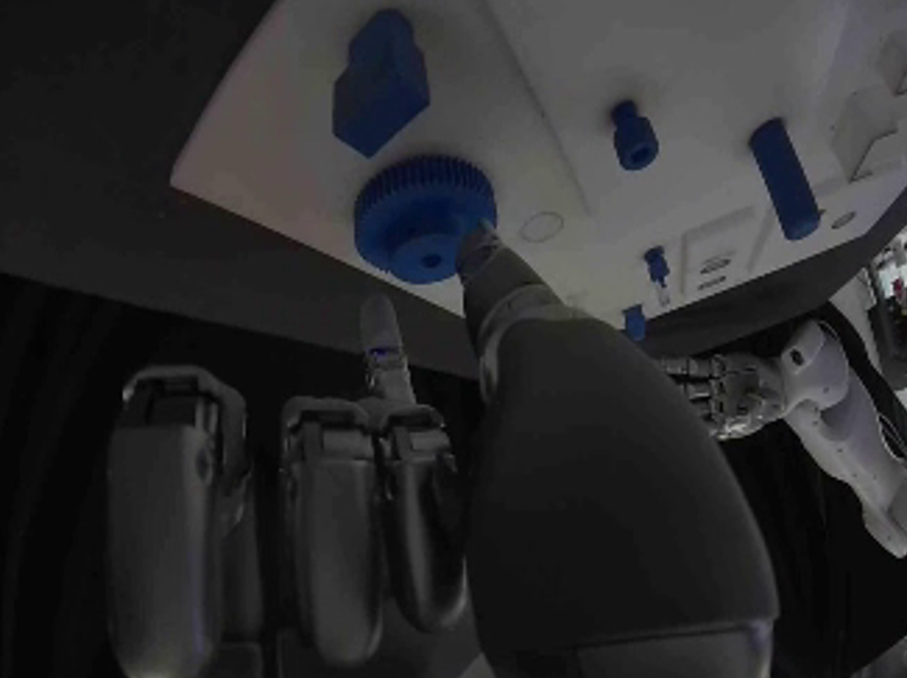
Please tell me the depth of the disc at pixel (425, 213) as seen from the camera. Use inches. Estimated at 5.2 inches.
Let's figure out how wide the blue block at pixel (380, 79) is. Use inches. I'd estimate 1.0 inches.
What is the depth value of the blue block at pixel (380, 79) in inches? I'd estimate 2.8 inches.
